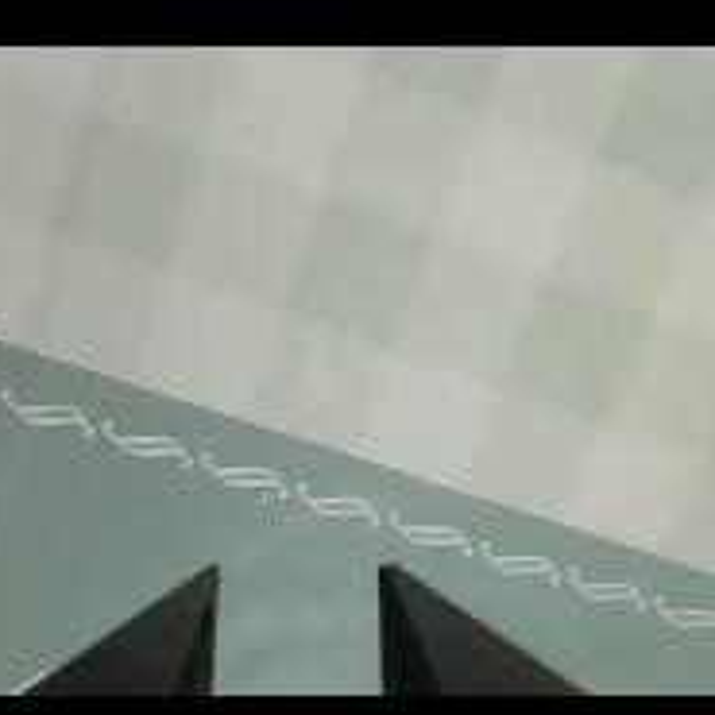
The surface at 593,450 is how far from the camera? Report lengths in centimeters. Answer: 32.0 centimeters
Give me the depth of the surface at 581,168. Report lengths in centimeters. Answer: 29.8 centimeters
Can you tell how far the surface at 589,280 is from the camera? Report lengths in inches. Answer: 12.1 inches
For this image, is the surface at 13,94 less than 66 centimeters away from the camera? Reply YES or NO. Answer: YES
